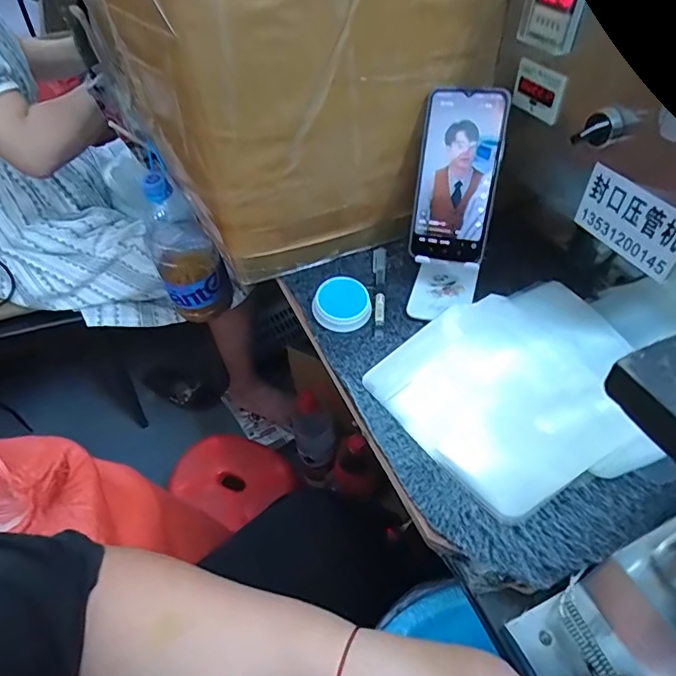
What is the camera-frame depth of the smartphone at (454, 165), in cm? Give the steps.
Edge pixels: (472, 89), (447, 261)
Physical span across the line of sight ≈ 17.3 cm
Span in pixels = √((472 - 447)² + (261 - 89)²) = 174 px
Focal length ≈ 480 px
Depth = focal length · physical span / span in pixels = 480 · 17.3 / 174 = 47.7 cm
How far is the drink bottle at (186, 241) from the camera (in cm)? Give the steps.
Edge pixels: (145, 176), (215, 317)
Physical span across the line of sight ≈ 23.8 cm
Span in pixels = √((215 - 145)² + (317 - 176)²) = 157 px
Depth = focal length · physical span / span in pixels = 480 · 23.8 / 157 = 72.8 cm
